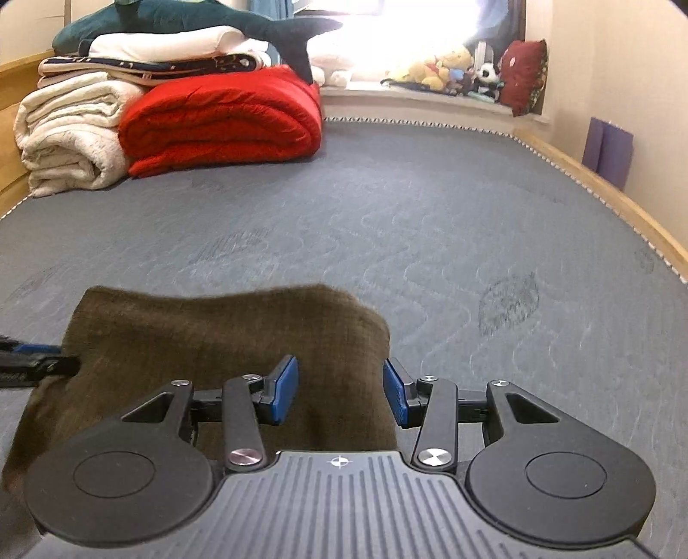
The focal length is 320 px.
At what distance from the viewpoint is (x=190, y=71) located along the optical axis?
0.681m

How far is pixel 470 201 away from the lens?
58.1 cm

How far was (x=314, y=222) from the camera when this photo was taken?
497 millimetres

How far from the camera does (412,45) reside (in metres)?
1.293

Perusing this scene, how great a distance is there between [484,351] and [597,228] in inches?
20.63

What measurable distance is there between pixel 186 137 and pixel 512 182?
33.72 inches

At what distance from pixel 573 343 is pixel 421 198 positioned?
387mm

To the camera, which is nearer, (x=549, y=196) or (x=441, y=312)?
(x=441, y=312)

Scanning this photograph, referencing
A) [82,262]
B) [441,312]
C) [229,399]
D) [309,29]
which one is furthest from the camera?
[309,29]

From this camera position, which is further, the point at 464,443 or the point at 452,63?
the point at 452,63

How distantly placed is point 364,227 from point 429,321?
211 millimetres

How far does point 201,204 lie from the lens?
56.8cm

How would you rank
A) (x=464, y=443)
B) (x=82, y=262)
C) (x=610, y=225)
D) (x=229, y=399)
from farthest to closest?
(x=610, y=225) → (x=82, y=262) → (x=464, y=443) → (x=229, y=399)

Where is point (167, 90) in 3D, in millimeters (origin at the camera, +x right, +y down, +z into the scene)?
(-481, -543, 647)

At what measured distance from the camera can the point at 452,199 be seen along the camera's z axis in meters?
0.585

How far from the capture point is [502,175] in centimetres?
73.7

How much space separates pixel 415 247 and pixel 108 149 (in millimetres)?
873

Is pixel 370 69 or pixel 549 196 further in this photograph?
pixel 370 69

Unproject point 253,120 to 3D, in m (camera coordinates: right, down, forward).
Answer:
(-0.221, -0.412, 0.682)

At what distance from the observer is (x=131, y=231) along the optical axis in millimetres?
494

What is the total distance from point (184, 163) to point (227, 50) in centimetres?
36.2

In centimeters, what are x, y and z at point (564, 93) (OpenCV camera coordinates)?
(113.3, -100.7, 112.1)

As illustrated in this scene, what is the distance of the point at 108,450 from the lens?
0.161 ft
